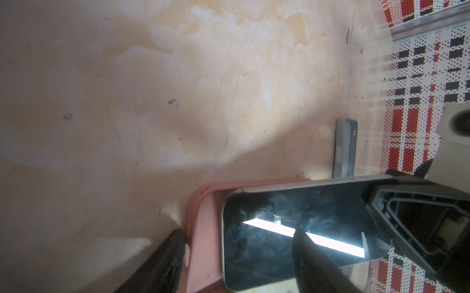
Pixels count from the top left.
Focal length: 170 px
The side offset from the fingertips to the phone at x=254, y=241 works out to 1.2 centimeters to the right.
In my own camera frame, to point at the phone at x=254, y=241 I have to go down.
